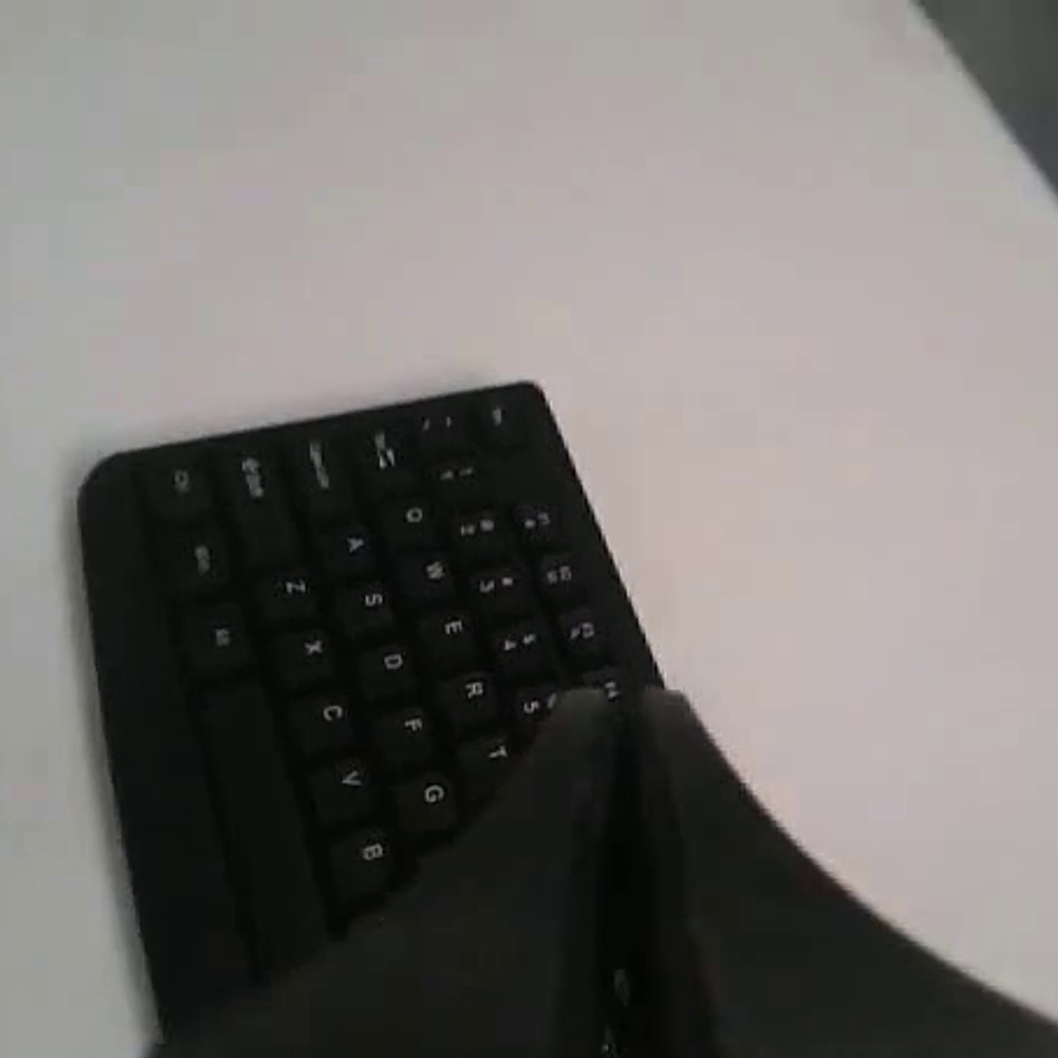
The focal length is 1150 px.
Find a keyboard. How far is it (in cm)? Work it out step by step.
Location: (346, 607)
Edges: (107, 749), (647, 646)
Size in pixels = sqrt((647 - 107)^2 + (749 - 646)^2) = 550 px
Actual size ≈ 14.5 cm
Depth = focal length * actual size / size in pixels = 1150 * 14.5 / 550 = 30.3 cm
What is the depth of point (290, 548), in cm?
31.9
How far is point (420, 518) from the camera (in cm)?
33.3
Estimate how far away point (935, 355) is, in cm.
44.4
